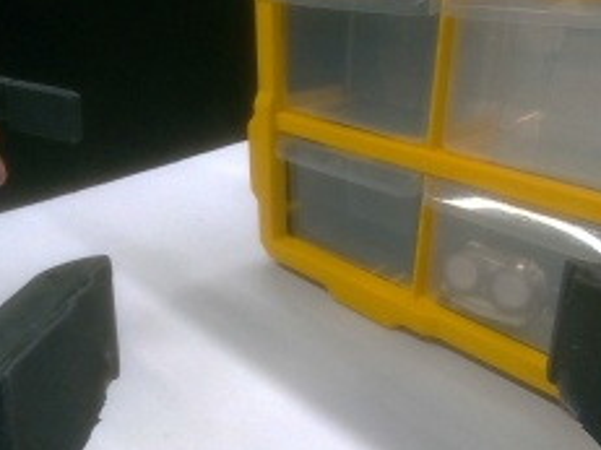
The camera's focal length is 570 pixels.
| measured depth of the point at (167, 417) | 296 millimeters |
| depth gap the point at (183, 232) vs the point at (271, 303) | 96 millimeters |
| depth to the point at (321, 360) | 339 millimeters |
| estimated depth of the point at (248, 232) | 489 millimeters |
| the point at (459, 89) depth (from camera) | 294 millimeters |
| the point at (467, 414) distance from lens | 298 millimeters |
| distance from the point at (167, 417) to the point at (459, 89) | 229 millimeters |
